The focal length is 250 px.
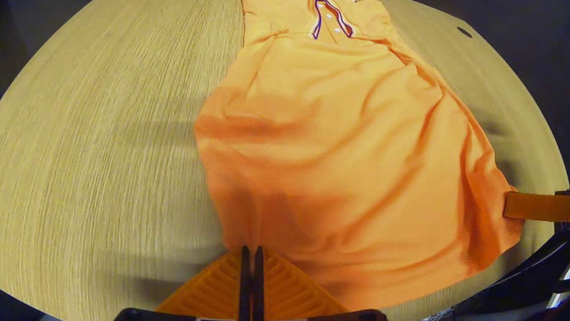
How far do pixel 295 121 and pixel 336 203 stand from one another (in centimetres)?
8.5

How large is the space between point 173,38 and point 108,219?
25.9cm

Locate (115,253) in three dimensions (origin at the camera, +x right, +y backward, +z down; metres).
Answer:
(-0.116, -0.136, 0.078)

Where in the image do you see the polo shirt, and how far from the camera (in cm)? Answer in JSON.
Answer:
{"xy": [345, 159], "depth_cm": 19.7}

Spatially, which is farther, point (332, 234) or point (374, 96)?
point (374, 96)

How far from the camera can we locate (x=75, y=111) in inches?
7.36

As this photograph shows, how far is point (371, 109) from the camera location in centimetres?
23.0

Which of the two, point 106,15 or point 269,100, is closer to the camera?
point 269,100

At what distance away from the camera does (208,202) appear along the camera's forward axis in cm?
17.0

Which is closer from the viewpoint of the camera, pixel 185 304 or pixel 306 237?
pixel 185 304

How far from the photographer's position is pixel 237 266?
121 millimetres

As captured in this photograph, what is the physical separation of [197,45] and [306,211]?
0.811 ft

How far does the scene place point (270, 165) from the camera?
7.40 inches

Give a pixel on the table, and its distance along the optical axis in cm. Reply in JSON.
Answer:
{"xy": [80, 159], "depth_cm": 16.4}

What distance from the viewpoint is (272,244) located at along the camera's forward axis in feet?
0.521

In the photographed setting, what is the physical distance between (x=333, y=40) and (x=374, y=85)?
0.104 m

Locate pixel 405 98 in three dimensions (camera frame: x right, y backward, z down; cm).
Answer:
(13.5, -24.5, -7.5)

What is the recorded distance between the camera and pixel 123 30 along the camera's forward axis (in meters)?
0.266

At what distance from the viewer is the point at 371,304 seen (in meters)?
0.144
